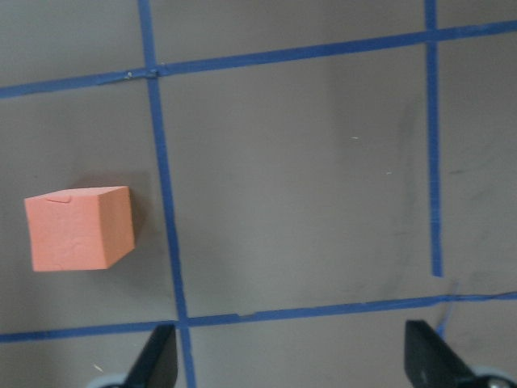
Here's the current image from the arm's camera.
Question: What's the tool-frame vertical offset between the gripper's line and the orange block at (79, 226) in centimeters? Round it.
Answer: Up: 2 cm

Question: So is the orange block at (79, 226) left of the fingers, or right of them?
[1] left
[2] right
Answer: 1

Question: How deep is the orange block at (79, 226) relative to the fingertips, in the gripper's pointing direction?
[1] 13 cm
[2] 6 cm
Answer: 1

